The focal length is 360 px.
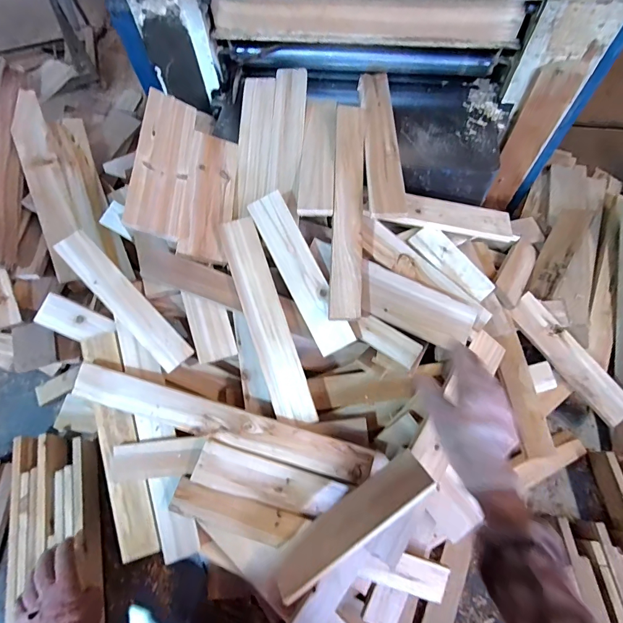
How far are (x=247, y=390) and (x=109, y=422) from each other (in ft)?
0.653

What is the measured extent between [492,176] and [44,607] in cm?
95.5

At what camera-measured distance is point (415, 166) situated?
64.6cm

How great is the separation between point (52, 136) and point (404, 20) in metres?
0.693

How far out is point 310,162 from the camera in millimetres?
637

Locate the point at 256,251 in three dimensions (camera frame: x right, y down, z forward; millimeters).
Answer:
(-89, -96, 584)

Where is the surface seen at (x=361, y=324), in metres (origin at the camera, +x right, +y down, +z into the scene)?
(0.082, 0.022, 0.590)

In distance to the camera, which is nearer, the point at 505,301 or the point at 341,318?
the point at 341,318

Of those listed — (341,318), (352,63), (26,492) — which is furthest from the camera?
(352,63)

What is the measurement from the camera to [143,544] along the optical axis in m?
0.500

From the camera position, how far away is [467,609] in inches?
22.34

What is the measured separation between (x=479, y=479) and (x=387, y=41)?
70.8 centimetres

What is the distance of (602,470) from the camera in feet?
2.058

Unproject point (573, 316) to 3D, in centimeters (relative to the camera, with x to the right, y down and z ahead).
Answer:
(51.2, 0.9, 70.8)

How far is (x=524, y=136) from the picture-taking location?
0.719 metres

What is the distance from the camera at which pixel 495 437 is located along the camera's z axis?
405mm

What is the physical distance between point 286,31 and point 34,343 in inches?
27.81

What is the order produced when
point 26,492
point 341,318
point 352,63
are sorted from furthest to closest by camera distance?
1. point 352,63
2. point 26,492
3. point 341,318

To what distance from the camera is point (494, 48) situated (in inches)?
24.72

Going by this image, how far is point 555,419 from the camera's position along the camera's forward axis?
68.9 centimetres

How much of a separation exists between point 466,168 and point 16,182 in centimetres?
81.8

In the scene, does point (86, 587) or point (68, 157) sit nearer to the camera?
point (86, 587)

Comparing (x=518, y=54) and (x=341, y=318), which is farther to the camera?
(x=518, y=54)
